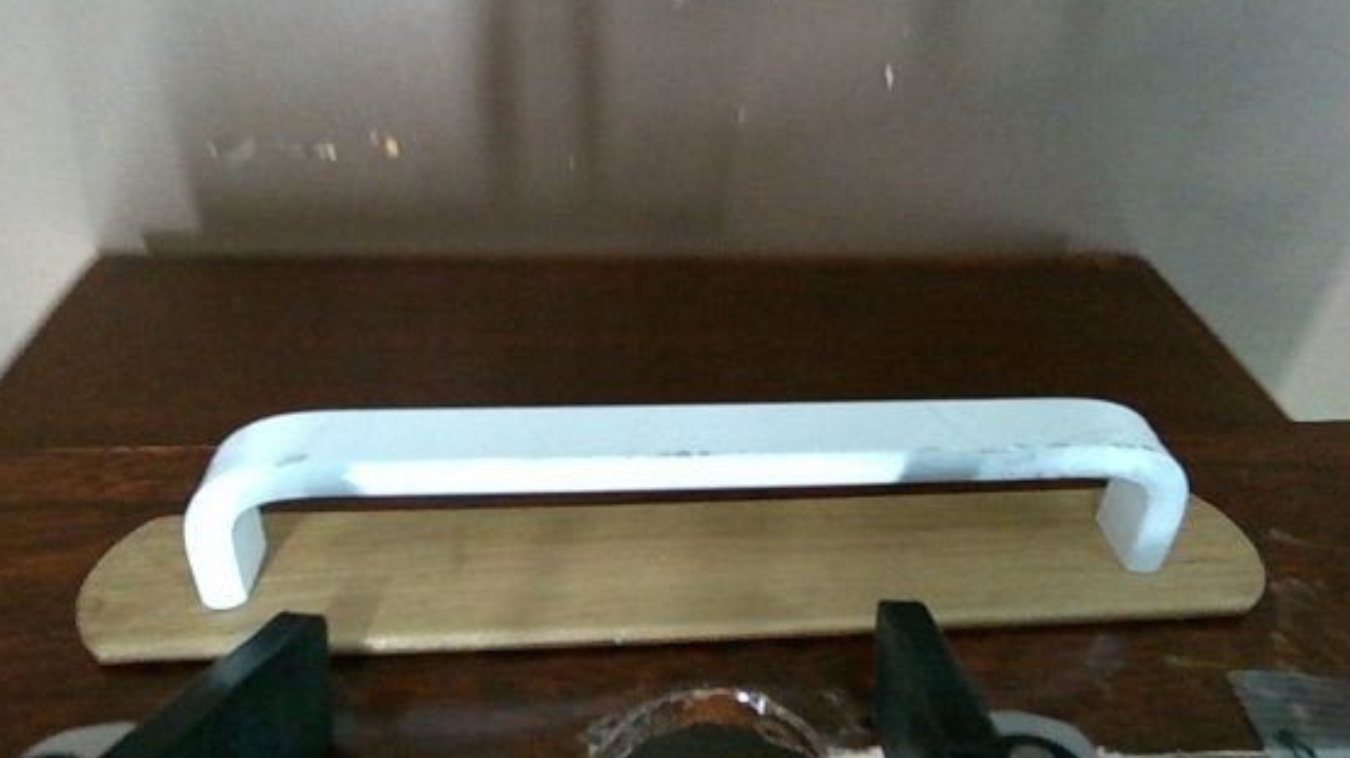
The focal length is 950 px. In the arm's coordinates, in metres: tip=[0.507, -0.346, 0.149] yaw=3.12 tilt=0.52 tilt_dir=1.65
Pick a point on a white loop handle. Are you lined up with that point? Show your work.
White loop handle: at (676, 449)
Spot straight below the gripper: (599, 626)
Offset right in the image: about 0.014 m
Offset up in the image: about 0.029 m
Image right, in the arm's axes = (cos(yaw), sin(yaw)) = (cos(3.12), sin(3.12)) = (-1.000, 0.022)
Image up, in the arm's axes = (-sin(yaw), cos(yaw)) = (-0.022, -1.000)
Move = offset right * image right + offset up * image up = 0.014 * (-1.000, 0.022) + 0.029 * (-0.022, -1.000) = (-0.015, -0.029) m
Goal = tip + move = (0.507, -0.346) + (-0.015, -0.029) = (0.492, -0.375) m
Distance to move = sqrt((-0.015)^2 + (-0.029)^2) = 0.033 m
Lined up (within 0.02 m)? 0.033 >= 0.02, so no
